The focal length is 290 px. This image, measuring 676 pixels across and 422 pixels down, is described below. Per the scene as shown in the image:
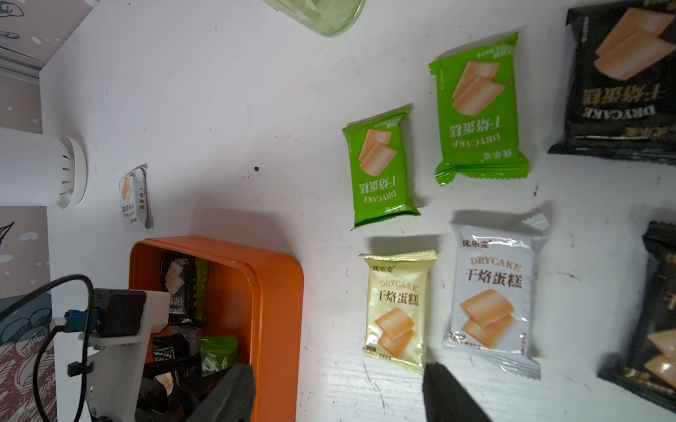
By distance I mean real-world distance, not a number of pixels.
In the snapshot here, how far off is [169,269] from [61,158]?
1.074ft

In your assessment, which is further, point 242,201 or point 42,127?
point 42,127

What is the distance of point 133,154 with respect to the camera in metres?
0.406

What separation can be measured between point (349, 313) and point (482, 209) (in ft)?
0.415

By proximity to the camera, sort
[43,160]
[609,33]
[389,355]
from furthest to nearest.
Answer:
[43,160] > [389,355] > [609,33]

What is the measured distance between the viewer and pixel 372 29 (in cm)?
23.1

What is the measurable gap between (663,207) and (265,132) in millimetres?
285

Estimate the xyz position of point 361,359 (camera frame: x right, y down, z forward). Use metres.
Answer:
(0.019, 0.113, 0.231)

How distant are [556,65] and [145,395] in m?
0.354

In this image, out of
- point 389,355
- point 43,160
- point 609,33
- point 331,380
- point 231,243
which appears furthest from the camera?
point 43,160

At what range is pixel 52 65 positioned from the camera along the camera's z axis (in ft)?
1.842

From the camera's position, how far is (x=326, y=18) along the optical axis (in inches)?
8.61

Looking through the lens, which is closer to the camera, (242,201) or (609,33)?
(609,33)

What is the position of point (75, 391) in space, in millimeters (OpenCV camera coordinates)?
(-474, 304, 501)

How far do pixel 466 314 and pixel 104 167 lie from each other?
540 millimetres

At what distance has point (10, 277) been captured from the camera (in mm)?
551

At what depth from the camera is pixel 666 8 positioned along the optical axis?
14.1 cm

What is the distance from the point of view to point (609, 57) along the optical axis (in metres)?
0.150

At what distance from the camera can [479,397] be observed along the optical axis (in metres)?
0.189

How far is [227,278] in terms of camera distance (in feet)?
1.001

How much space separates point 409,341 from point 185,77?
1.204ft

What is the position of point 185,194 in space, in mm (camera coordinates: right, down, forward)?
(-187, -19, 345)
